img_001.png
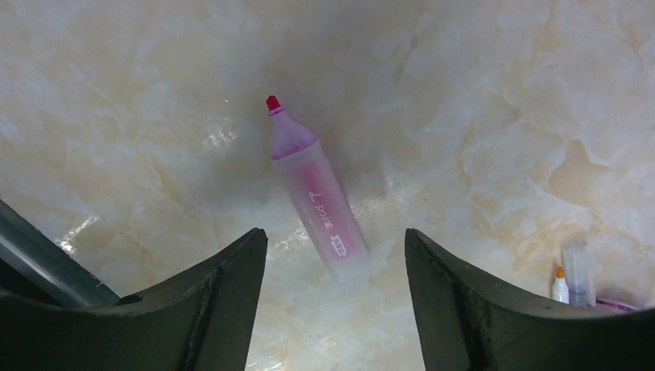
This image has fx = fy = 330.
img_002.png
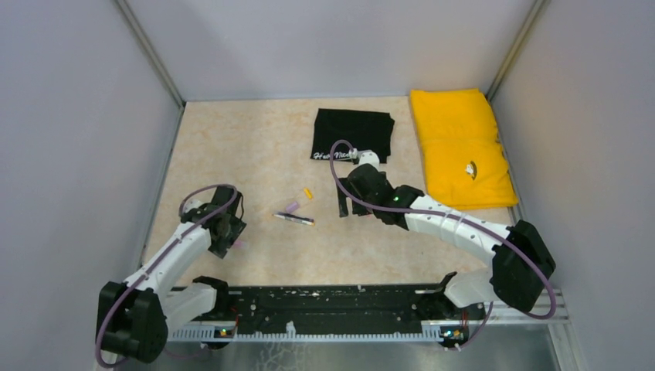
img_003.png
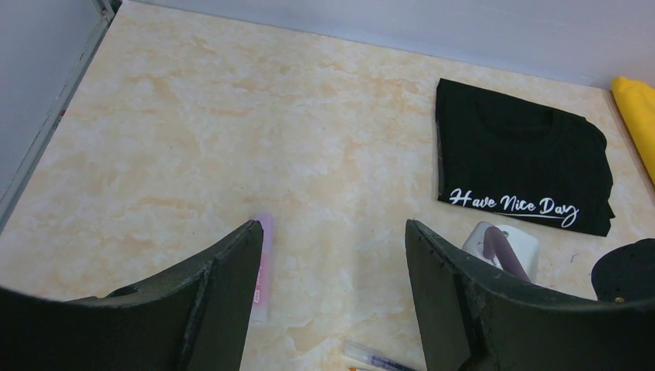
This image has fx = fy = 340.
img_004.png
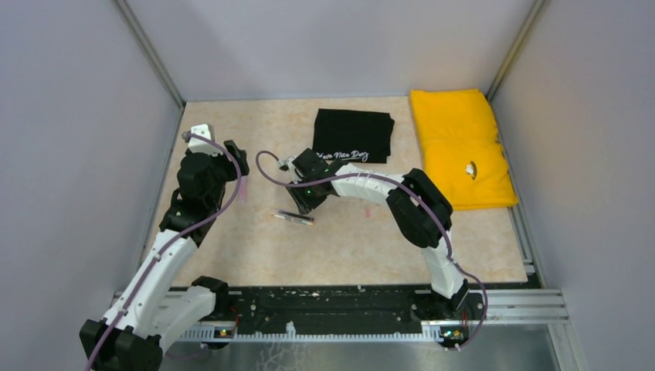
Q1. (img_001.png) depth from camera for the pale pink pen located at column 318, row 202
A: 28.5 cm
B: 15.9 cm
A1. B

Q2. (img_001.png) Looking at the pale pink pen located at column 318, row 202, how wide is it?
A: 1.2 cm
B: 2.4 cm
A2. B

